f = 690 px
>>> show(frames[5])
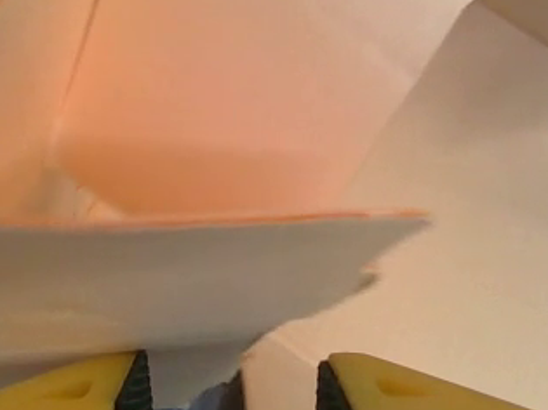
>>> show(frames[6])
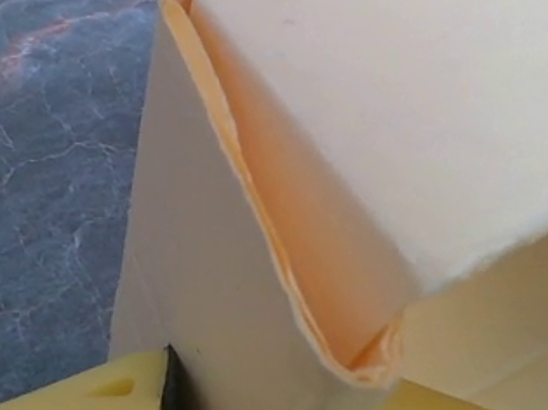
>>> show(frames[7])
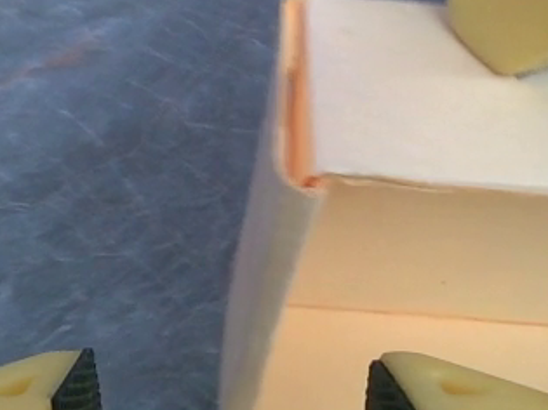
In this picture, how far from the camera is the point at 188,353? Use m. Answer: approx. 0.178m
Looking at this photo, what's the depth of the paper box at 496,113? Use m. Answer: approx. 0.101m
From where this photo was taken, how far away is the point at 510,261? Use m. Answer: approx. 0.158m
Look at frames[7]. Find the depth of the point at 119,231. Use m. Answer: approx. 0.198m
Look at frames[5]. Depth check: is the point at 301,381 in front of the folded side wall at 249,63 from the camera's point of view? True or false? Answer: false
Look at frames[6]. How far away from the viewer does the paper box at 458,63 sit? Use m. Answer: approx. 0.067m
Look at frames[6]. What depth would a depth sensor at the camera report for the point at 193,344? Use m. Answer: approx. 0.082m
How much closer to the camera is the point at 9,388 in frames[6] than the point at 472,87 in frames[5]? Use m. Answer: 0.070m
